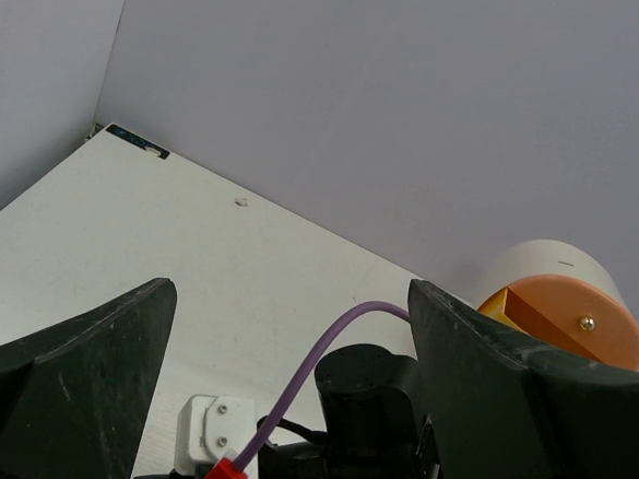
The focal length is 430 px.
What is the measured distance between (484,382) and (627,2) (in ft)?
2.55

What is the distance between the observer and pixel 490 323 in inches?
4.03

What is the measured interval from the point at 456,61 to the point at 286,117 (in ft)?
0.95

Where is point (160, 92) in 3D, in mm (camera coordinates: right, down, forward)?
(-275, -254, 728)

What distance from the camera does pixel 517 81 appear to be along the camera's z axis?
27.45 inches

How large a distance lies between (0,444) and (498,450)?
0.09 meters

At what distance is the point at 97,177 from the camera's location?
24.80 inches

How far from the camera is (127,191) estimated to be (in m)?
0.64

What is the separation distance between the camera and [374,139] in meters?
0.76

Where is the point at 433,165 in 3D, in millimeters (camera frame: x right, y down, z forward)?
(206, -134, 787)

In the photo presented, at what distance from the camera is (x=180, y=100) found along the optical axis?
0.74m

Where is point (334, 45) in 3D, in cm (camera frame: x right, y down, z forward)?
(2.4, -30.7, 67.7)

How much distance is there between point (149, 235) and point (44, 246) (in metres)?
0.14

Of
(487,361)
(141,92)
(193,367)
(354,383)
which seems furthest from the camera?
(141,92)

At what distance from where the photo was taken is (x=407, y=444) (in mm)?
270

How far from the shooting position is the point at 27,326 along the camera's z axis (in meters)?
0.42

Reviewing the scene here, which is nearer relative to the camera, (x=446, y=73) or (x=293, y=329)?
(x=293, y=329)

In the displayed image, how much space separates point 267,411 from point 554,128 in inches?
25.60

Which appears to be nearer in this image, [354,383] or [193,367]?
[354,383]

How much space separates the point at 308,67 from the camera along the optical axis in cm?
69.8

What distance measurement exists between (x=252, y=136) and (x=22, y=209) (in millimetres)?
384

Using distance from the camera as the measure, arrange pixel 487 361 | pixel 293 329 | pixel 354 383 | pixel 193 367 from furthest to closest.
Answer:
pixel 293 329 > pixel 193 367 > pixel 354 383 > pixel 487 361

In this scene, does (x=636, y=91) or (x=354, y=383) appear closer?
(x=354, y=383)
